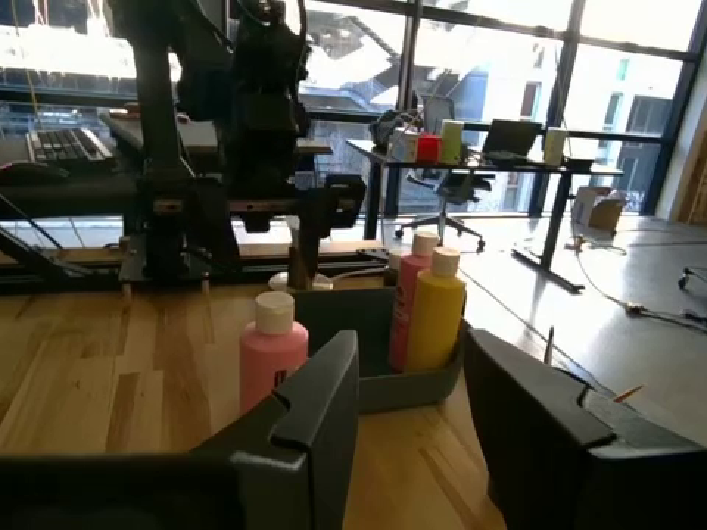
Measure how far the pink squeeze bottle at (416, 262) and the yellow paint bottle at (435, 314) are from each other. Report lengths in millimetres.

I get 64 mm.

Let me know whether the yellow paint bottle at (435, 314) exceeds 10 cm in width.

No

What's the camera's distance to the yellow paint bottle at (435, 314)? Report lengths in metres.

Estimated at 0.472 m.

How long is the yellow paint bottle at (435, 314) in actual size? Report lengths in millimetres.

It comes to about 130 mm.

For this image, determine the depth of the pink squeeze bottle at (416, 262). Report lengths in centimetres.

Around 50.7 cm.

